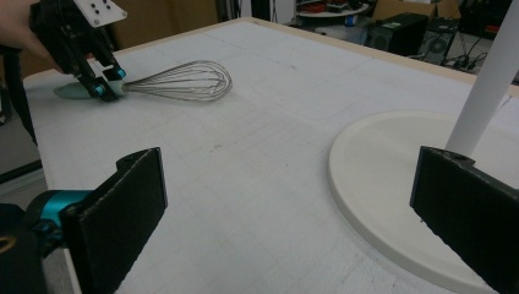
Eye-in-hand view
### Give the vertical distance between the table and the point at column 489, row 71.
about 104 mm

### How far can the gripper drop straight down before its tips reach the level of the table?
about 110 mm

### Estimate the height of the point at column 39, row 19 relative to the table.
about 121 mm

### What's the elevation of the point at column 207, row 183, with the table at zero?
about 0 mm

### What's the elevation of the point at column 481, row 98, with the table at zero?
about 86 mm

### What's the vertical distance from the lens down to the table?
about 186 mm

